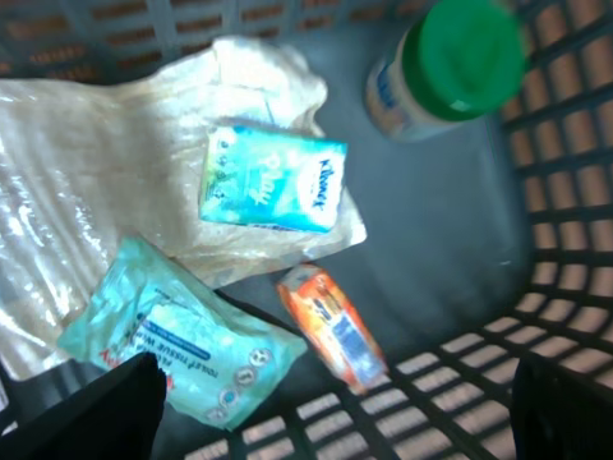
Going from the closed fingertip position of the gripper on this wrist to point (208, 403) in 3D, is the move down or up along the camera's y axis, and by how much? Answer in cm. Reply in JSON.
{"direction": "down", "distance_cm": 6.9}

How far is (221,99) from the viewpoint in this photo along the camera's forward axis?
0.812ft

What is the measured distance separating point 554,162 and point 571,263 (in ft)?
0.24

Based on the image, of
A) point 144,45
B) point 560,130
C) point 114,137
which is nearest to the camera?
point 144,45

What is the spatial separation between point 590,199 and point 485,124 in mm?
94

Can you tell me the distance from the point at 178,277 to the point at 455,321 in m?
0.20

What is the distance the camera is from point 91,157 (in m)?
0.23

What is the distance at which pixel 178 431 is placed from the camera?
10.38 inches

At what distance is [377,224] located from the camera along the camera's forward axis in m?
0.30

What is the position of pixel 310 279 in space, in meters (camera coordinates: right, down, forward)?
(0.003, 0.028, 0.239)

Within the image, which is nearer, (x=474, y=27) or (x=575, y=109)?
(x=474, y=27)

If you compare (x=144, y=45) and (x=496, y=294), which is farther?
(x=496, y=294)

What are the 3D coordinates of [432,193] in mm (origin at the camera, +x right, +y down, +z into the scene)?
(94, -27, 307)

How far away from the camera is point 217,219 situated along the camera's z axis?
222 mm

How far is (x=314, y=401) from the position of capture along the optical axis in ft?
0.88

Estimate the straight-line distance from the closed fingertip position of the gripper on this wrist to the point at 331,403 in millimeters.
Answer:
184

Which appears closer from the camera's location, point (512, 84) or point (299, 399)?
point (512, 84)

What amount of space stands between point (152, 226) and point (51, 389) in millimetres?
115

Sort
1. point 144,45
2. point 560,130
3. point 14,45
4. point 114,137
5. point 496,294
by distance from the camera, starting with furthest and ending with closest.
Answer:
point 496,294
point 560,130
point 114,137
point 144,45
point 14,45

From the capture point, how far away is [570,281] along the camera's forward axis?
0.921 ft

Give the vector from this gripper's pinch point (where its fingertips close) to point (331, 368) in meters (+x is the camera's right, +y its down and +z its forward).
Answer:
(0.012, 0.048, 0.148)

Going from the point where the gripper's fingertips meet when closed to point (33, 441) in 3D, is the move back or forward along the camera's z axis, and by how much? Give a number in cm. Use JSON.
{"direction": "back", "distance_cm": 3.6}

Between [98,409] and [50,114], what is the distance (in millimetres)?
204

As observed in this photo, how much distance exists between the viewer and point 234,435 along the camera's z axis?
258mm

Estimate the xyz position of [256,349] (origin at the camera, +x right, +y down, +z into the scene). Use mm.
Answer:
(-30, 72, 252)

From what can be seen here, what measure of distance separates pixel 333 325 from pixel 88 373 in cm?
15.3

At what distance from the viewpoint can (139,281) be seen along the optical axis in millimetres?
229
